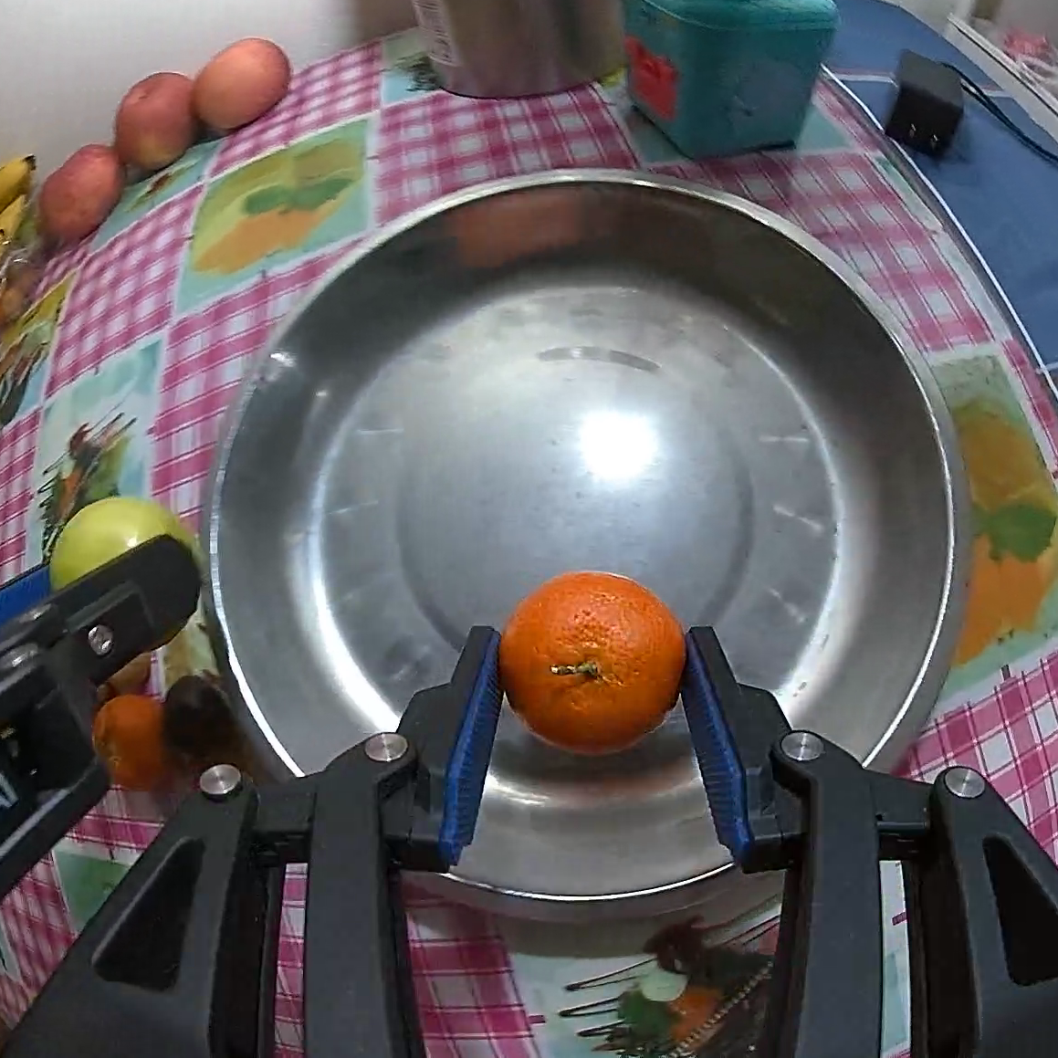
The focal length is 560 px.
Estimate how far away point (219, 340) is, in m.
0.212
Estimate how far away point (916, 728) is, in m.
0.119
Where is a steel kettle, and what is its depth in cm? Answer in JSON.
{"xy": [525, 34], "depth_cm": 21.6}
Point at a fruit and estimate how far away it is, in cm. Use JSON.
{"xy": [591, 655], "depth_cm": 10.2}
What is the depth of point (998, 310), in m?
0.192
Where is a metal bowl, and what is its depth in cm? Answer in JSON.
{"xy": [555, 371], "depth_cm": 19.3}
